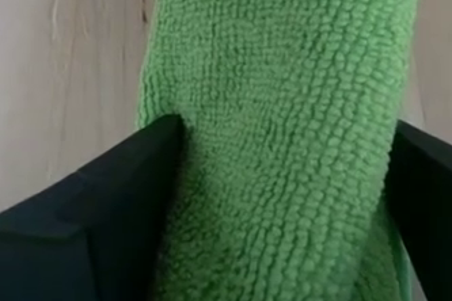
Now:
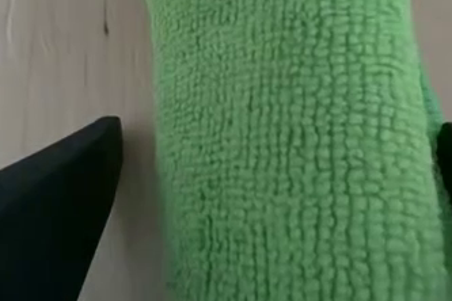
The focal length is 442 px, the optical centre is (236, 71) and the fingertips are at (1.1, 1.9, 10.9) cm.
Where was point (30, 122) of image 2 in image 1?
[69, 107]
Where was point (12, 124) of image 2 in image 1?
[54, 107]
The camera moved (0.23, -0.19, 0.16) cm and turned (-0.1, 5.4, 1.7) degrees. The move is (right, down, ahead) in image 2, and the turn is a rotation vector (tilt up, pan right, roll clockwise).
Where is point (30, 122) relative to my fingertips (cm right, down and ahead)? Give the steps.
Same point in image 1: (69, 107)
Lens distortion: small
Corrected for the turn = (69, 107) rotated by (0.1, -5.4, -1.7) degrees = (21, 113)
Shift in x = 21 − 30 = -9 px, too small to triangulate
Depth by eye ≈ 10.5 cm
Right of the camera = (x − centre x) × depth ÷ focal length = (30 − 236) × 10.5 ÷ 442 = -4.9 cm
Down from the camera = (y − centre y) × depth ÷ focal length = (122 − 71) × 10.5 ÷ 442 = 1.2 cm
Offset = (right, down, depth) − fingertips = (-4.9, 1.2, 10.5) − (1.1, 1.9, 10.9) = (-6.0, -0.7, -0.4) cm
Between the fingers? no
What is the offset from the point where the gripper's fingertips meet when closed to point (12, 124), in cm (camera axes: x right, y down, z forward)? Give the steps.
Same point in image 1: (54, 107)
Lens distortion: too large to triangulate
Depth by eye ≈ 10.5 cm
Right of the camera = (x − centre x) × depth ÷ focal length = (12 − 236) × 10.5 ÷ 442 = -5.3 cm
Down from the camera = (y − centre y) × depth ÷ focal length = (124 − 71) × 10.5 ÷ 442 = 1.3 cm
Offset = (right, down, depth) − fingertips = (-5.3, 1.3, 10.5) − (1.1, 1.9, 10.9) = (-6.4, -0.6, -0.4) cm
Between the fingers? no
